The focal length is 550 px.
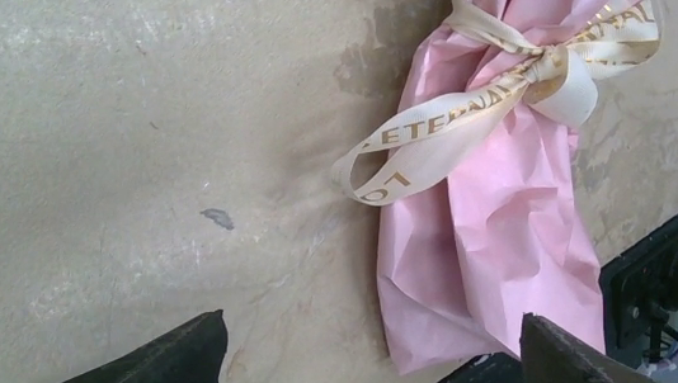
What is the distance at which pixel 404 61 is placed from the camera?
0.265 meters

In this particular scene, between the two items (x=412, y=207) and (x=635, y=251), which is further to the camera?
(x=635, y=251)

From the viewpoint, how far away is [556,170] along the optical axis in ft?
0.809

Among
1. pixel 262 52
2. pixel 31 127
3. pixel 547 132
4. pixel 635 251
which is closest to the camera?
pixel 31 127

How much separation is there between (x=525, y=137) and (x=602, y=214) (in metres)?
0.200

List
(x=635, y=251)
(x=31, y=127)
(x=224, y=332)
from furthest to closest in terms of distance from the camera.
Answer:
(x=635, y=251) > (x=31, y=127) > (x=224, y=332)

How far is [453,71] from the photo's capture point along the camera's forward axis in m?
0.248

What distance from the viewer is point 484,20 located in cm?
22.2

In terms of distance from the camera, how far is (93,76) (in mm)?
190

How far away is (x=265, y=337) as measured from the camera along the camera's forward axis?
0.791ft

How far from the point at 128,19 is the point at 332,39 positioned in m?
0.081

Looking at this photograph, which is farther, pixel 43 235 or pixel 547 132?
pixel 547 132

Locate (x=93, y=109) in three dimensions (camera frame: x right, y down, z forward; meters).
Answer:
(-0.080, -0.026, 0.191)

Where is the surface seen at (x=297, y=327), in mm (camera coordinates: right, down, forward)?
(-18, 63, 251)

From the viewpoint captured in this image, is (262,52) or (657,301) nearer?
(262,52)

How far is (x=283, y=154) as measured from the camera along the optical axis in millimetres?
234

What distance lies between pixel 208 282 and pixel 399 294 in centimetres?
9.1

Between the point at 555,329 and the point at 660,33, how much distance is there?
1.269ft

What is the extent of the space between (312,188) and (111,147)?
83 mm

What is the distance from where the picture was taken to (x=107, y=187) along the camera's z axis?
0.197 metres

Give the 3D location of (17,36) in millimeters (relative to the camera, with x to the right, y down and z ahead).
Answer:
(-95, -46, 177)

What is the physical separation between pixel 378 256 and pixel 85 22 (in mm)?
146

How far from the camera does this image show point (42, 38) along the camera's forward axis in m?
0.181
